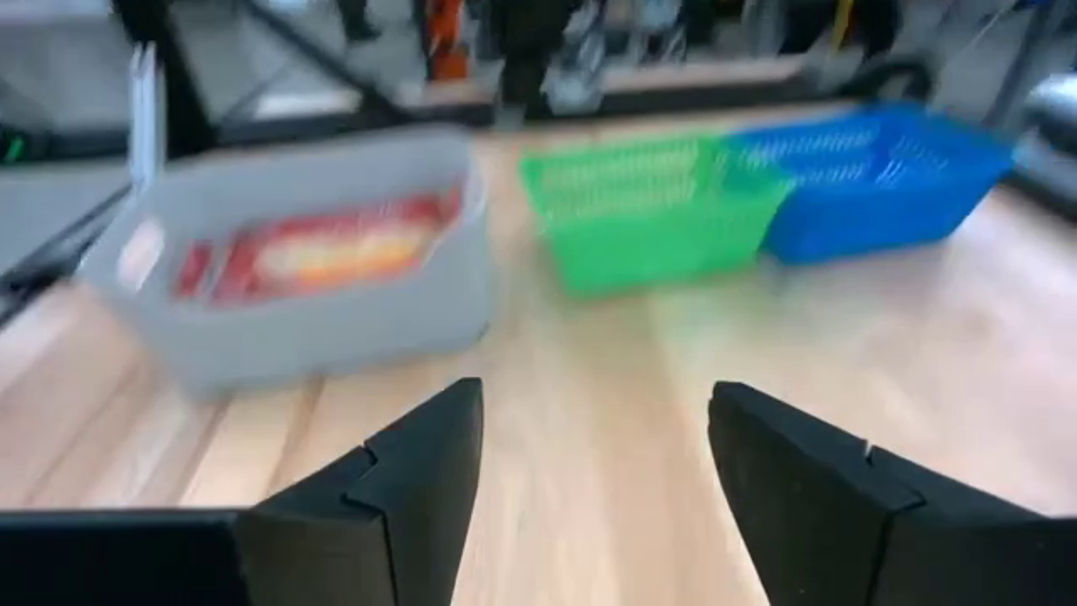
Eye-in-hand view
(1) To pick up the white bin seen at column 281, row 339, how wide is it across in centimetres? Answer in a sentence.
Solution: Width-wise, the white bin seen at column 281, row 339 comes in at 18 centimetres.
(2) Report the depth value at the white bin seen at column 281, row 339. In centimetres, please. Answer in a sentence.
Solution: The estimated depth of the white bin seen at column 281, row 339 from the camera is 28 centimetres.
